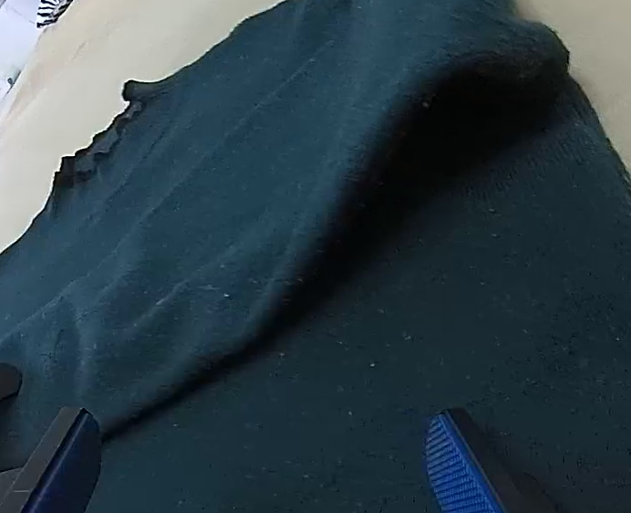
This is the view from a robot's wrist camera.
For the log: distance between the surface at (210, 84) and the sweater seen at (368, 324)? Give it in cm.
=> It's about 18.8 cm.
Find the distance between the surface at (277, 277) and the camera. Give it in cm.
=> The depth is 16.6 cm.
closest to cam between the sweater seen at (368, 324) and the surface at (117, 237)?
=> It's the sweater seen at (368, 324).
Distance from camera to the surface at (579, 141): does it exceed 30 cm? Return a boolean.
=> False
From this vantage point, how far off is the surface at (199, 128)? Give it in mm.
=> Depth: 267 mm.
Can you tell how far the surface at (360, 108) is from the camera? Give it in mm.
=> The depth is 158 mm.
